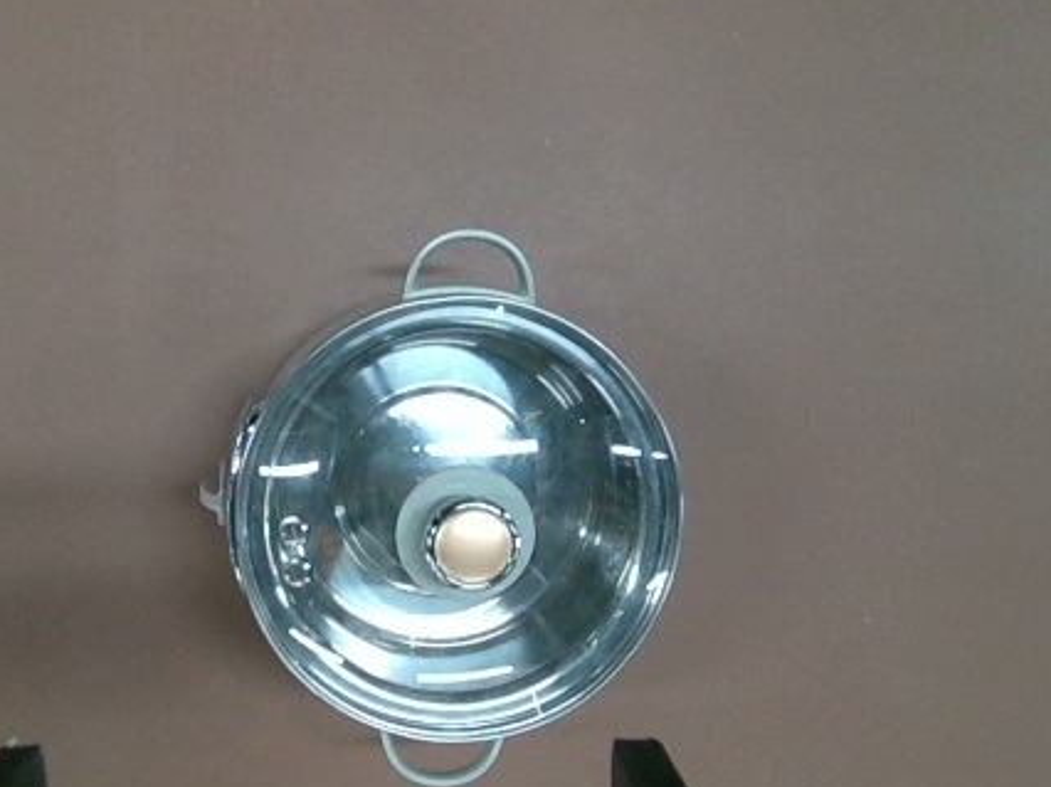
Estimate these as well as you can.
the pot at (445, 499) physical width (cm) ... 24.2
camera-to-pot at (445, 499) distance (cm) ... 46.8
